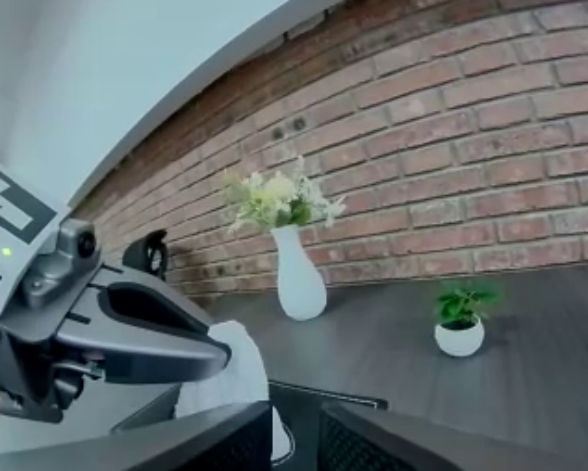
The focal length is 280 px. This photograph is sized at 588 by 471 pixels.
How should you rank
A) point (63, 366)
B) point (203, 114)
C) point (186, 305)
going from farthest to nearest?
point (203, 114) → point (186, 305) → point (63, 366)

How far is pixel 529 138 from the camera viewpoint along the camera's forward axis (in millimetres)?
445

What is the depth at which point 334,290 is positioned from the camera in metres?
0.718

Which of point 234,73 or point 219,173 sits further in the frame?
point 219,173

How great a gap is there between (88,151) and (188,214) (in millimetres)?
678

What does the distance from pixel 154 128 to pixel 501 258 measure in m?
1.168

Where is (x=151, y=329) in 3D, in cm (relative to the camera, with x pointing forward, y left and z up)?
(15.5, 8.7, -5.5)

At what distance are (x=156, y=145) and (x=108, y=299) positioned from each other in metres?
1.075

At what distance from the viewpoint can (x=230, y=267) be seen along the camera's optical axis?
37.89 inches

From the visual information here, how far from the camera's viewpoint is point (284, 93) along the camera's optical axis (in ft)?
2.350

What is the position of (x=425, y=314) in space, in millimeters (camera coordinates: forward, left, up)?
(452, -233, -137)

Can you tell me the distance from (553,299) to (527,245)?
6.72 inches

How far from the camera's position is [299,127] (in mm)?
715

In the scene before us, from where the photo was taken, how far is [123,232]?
136.9cm

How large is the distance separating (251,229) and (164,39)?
0.653 meters

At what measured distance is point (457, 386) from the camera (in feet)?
0.861

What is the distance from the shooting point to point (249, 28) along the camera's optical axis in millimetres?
583

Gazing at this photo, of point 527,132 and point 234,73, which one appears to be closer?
point 527,132

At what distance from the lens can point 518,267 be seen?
1.629ft

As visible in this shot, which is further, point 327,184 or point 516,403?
point 327,184

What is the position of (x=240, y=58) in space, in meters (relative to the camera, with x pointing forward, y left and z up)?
(0.701, 0.146, 0.483)

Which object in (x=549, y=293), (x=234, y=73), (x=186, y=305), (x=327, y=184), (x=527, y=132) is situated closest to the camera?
(x=186, y=305)

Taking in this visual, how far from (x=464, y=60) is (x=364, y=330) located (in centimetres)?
57.8
